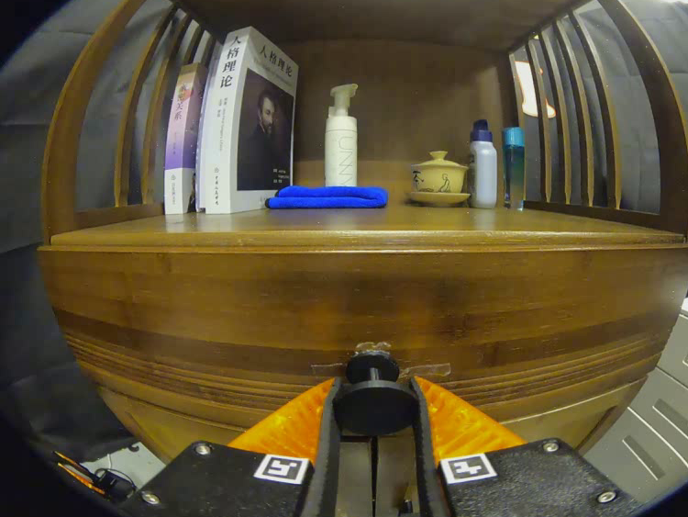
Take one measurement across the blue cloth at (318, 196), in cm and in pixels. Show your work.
True size ≈ 13.6 cm
Edges: (270, 197), (387, 195)
Size in the image = sqrt((387 - 270)^2 + (197 - 195)^2) = 117 px
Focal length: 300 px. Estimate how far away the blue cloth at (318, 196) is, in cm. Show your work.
Depth = focal length * true size / size in the image = 300 * 13.6 / 117 = 34.9 cm
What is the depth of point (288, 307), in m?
0.14
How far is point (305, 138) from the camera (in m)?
0.45
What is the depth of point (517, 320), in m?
0.15
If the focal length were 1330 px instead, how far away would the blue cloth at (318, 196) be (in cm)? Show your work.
Depth = focal length * true size / size in the image = 1330 * 13.6 / 117 = 154.6 cm
